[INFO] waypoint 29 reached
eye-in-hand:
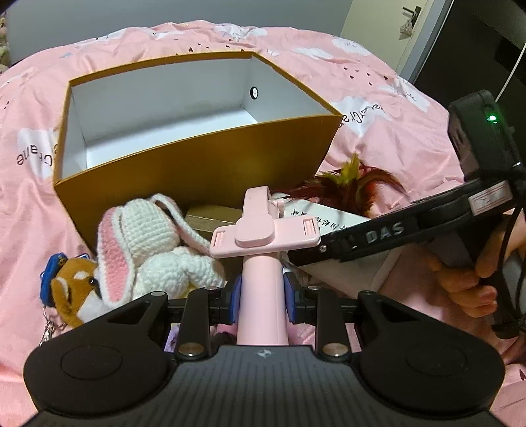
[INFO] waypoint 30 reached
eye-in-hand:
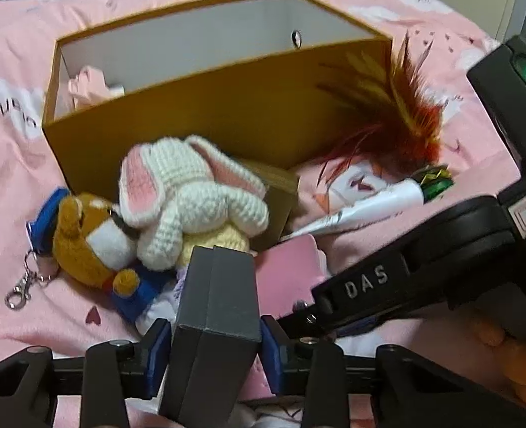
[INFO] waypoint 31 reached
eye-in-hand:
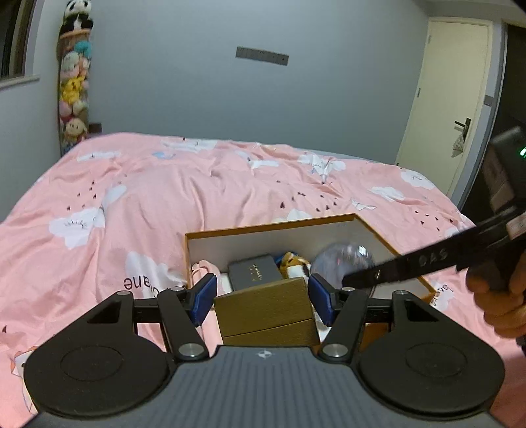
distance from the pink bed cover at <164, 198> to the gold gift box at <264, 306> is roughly 36 cm
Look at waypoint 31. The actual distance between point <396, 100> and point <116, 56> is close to 265 cm.
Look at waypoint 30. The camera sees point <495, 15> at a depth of 171 cm.
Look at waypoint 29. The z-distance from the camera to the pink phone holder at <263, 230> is 14 cm.
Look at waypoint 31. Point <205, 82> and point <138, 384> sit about 204 cm from each other.
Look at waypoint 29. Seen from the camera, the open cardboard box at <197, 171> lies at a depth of 21 cm.
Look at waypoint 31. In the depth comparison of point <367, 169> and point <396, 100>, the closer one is point <367, 169>.
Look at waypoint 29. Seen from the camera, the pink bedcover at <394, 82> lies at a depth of 58 cm.
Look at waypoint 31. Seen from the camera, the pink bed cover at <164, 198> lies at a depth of 44 cm.
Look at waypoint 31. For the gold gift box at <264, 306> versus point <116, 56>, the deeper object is point <116, 56>.
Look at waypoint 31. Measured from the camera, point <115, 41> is 126 cm away.
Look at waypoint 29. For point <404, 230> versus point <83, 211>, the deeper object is point <83, 211>.
